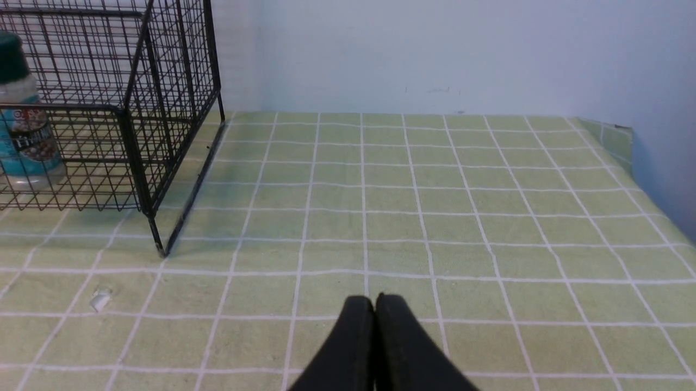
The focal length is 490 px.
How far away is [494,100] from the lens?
22.58 inches

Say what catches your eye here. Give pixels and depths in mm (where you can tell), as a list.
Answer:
- small white scrap (100, 298): 329 mm
- jar (24, 136): 333 mm
- rack (136, 113)

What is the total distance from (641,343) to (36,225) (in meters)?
0.45

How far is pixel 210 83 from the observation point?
514 millimetres

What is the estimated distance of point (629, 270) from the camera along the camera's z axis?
36.7cm

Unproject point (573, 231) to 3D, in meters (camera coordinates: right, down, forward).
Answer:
(0.176, 0.022, 0.405)

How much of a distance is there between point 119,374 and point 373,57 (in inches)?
15.63

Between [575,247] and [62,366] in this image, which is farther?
[575,247]

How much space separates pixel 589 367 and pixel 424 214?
17.1cm

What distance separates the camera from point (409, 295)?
33.8 cm

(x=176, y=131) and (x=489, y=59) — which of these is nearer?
(x=176, y=131)

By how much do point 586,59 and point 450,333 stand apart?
0.39m

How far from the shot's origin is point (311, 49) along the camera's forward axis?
0.54 metres

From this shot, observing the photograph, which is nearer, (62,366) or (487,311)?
(62,366)

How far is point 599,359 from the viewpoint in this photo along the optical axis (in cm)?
30.0

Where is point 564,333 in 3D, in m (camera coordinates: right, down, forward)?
(0.131, 0.082, 0.316)

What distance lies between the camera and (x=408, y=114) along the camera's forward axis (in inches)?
22.91

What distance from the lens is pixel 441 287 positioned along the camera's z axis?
34.5 cm
